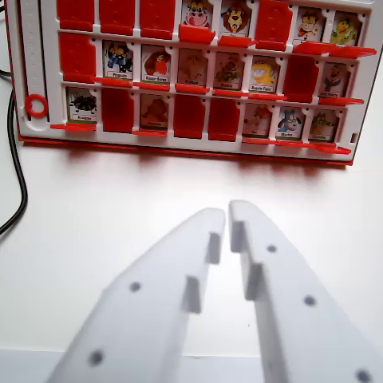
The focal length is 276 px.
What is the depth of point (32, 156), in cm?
25.0
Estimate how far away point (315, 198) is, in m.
0.25
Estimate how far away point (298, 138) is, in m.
0.26
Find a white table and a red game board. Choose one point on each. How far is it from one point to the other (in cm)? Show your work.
White table: pixel (355, 239), depth ≈ 23.7 cm
Red game board: pixel (195, 72), depth ≈ 24.0 cm
Difference in the image plane ≈ 19.9 cm
Depth difference = 24.0 - 23.7 = 0.3 cm
Distance = sqrt(difference in the image plane^2 + depth difference^2) = sqrt(19.9^2 + 0.3^2) = 19.9 cm
